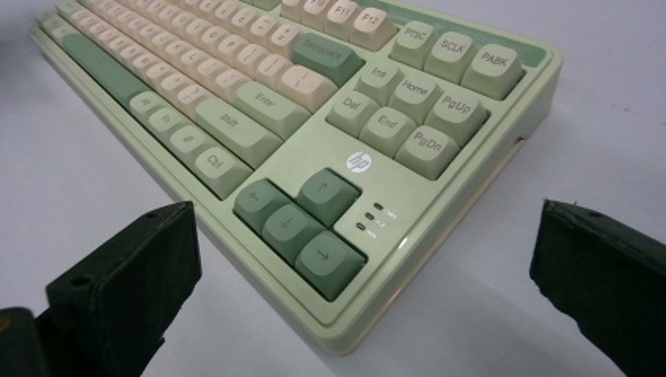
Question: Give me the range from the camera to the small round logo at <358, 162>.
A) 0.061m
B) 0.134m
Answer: B

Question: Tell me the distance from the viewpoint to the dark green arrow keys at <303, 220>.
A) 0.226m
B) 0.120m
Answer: B

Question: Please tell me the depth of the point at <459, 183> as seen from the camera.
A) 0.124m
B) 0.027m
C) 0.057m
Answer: A

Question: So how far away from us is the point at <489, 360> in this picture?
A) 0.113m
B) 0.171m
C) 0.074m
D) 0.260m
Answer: A

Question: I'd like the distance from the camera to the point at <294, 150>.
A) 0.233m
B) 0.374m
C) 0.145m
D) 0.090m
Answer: C

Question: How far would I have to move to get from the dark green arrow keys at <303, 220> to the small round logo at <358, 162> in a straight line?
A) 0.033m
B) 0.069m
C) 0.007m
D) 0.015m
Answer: A

